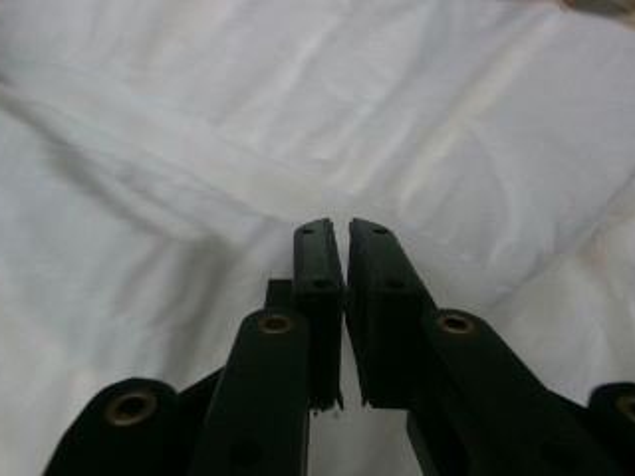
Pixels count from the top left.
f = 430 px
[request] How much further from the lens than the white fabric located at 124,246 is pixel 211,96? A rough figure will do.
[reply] 5 centimeters
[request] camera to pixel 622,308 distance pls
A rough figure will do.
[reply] 14 centimeters
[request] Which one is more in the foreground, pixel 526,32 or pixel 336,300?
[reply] pixel 336,300
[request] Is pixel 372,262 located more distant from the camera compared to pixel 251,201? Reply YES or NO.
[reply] NO
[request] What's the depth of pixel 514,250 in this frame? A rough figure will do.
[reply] 17 centimeters
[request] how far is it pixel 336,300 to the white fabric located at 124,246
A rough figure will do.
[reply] 13 centimeters
